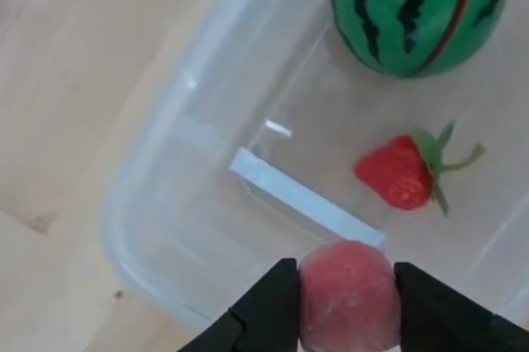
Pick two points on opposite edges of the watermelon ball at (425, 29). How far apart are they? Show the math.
Real size ~ 5.4 cm
Opposite edges: (336, 29), (494, 29)
Apparent size = 494 - 336 = 158 px
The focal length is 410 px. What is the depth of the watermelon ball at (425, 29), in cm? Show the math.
Distance = focal length * real size / apparent size = 410 * 5.4 / 158 = 14.0 cm
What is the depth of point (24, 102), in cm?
18.4
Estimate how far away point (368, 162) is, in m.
0.19
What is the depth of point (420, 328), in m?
0.09
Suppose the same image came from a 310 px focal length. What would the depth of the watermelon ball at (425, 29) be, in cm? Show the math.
Distance = focal length * real size / apparent size = 310 * 5.4 / 158 = 10.6 cm
